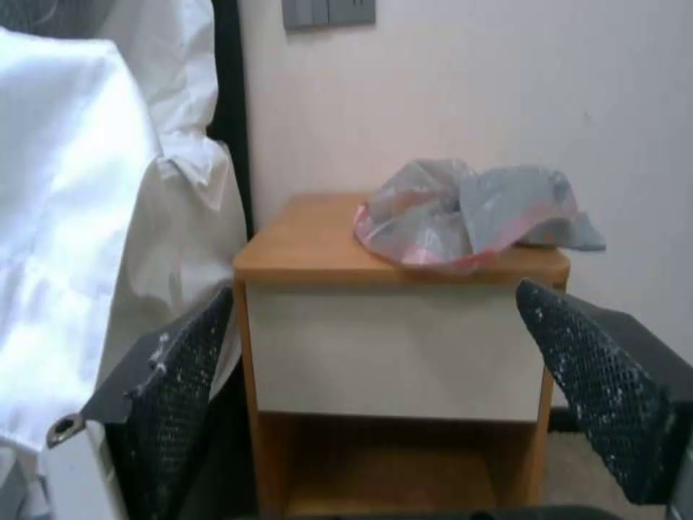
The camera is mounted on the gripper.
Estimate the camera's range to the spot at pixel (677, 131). Roughly 654 mm
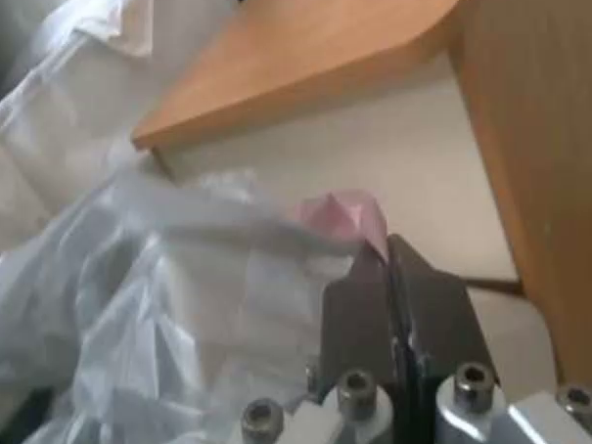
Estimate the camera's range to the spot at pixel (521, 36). Roughly 310 mm
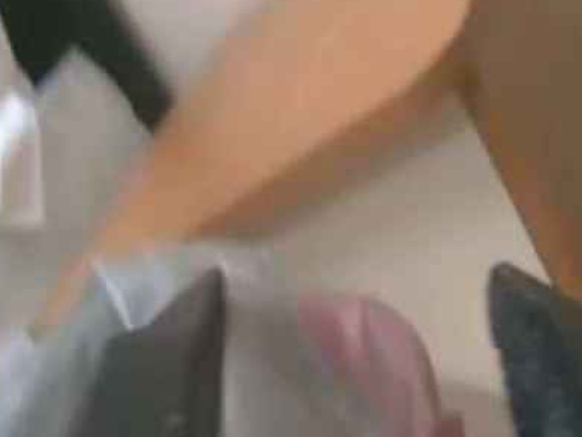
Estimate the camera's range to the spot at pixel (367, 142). Roughly 333 mm
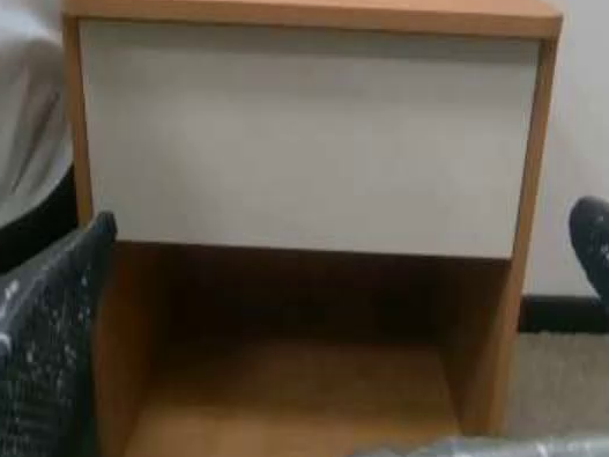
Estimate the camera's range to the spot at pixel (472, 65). Roughly 444 mm
